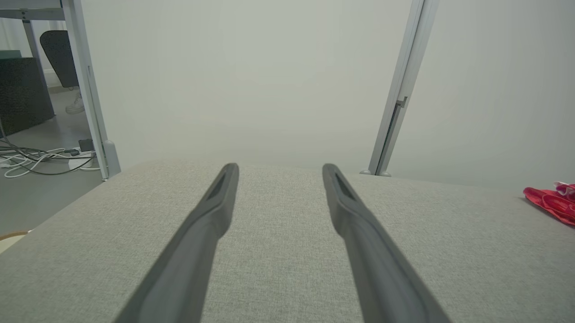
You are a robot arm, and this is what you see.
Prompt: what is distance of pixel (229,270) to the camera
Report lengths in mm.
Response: 237 millimeters.

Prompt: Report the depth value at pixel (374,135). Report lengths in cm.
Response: 73.2 centimeters.

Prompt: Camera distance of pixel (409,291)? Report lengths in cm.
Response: 5.4 centimeters.

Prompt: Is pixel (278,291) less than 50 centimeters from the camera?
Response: Yes.

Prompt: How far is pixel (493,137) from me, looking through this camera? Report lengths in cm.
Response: 69.9 centimeters.

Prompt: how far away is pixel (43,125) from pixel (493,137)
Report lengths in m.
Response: 2.640 meters.

